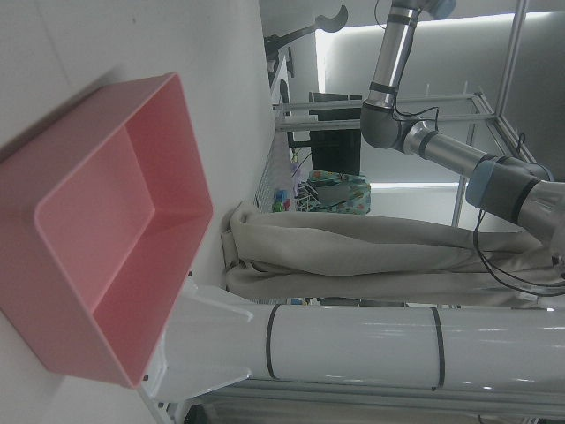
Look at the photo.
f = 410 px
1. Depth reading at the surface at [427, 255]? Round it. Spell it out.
One hundred two centimetres.
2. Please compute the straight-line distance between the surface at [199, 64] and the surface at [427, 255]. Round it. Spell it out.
Seventy-one centimetres.
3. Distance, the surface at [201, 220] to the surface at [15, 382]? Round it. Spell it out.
Thirty-three centimetres.
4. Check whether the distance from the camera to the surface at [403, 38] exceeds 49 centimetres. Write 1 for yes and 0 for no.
1
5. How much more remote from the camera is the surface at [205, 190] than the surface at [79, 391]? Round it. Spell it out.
Sixteen centimetres.
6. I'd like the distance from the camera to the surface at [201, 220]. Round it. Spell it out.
Sixty-six centimetres.
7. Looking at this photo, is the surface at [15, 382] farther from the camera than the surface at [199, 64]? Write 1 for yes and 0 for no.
0
